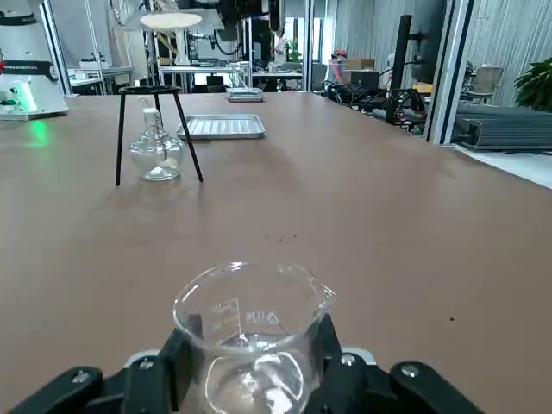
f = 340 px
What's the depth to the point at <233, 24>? 541 mm
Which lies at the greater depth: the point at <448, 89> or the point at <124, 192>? the point at <448, 89>
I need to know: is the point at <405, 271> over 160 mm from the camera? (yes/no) yes
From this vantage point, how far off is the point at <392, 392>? 97 mm
